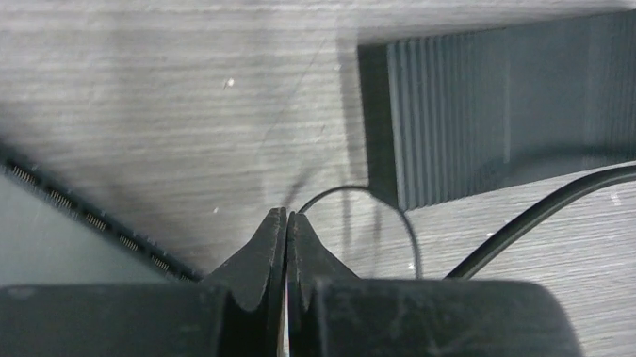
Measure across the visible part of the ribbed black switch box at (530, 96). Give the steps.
Physical size ≈ 6.4 cm
Endpoints: (521, 25), (541, 178)
Apparent size = sqrt((541 - 521)^2 + (178 - 25)^2) = 154 px
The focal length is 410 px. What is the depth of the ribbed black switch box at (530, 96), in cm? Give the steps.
Depth = focal length * physical size / apparent size = 410 * 6.4 / 154 = 17.0 cm
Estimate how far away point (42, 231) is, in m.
0.158
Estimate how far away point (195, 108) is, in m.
0.160
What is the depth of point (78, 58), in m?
0.148
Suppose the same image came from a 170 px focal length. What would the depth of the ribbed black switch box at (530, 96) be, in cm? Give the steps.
Depth = focal length * physical size / apparent size = 170 * 6.4 / 154 = 7.1 cm
